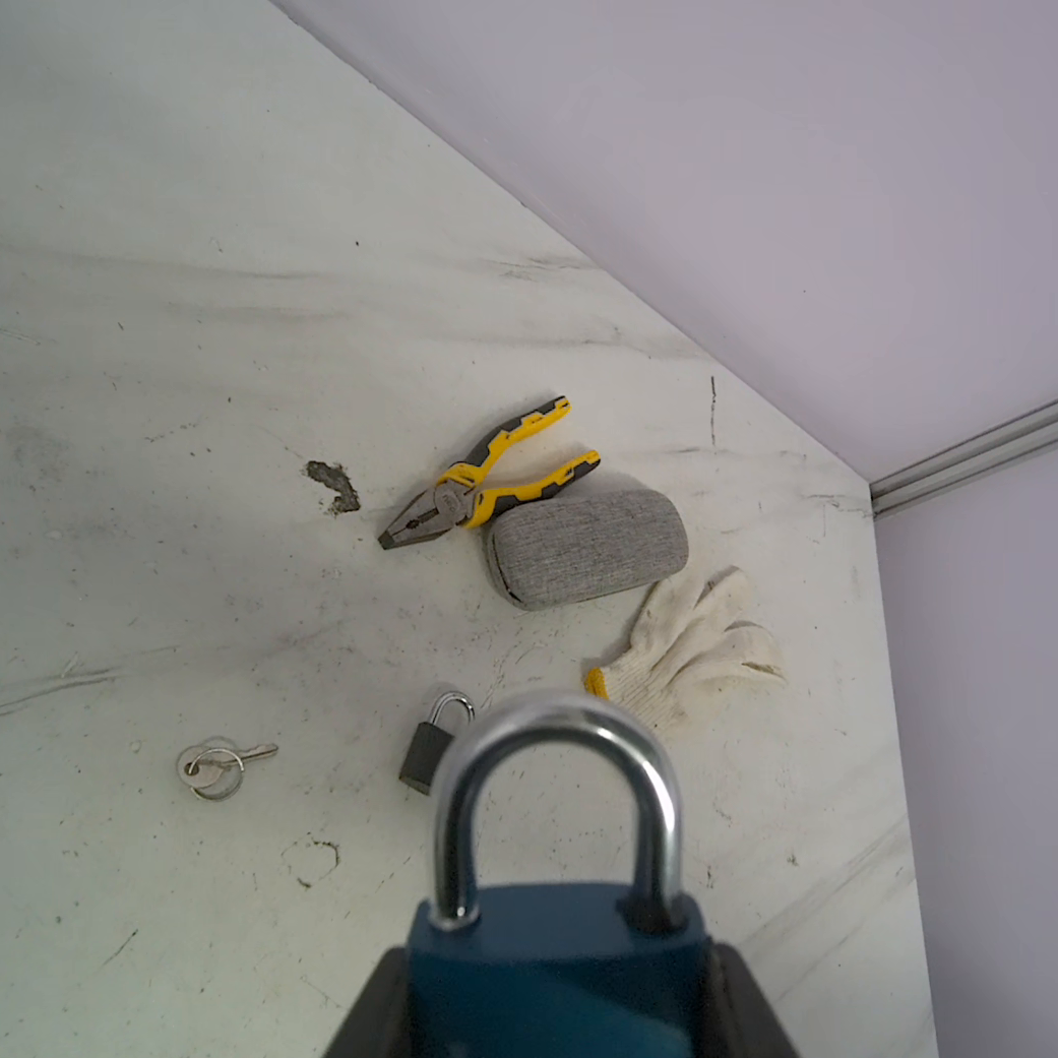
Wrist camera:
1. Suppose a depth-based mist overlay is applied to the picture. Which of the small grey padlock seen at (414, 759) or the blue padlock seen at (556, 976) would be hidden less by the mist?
the blue padlock
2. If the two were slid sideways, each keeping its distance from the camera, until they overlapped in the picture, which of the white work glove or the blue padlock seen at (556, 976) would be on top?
the blue padlock
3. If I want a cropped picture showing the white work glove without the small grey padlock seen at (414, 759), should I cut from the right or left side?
left
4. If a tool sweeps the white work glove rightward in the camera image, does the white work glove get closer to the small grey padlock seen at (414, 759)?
no
